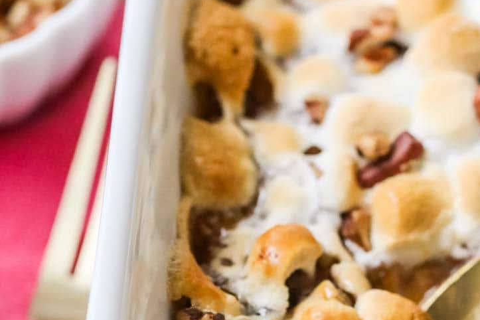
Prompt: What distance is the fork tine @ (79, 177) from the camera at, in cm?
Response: 36.4

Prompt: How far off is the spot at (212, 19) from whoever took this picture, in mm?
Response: 336

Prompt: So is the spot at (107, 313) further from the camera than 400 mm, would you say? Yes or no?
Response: no

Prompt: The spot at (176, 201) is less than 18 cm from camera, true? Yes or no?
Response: no

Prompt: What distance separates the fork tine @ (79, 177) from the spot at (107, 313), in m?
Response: 0.093

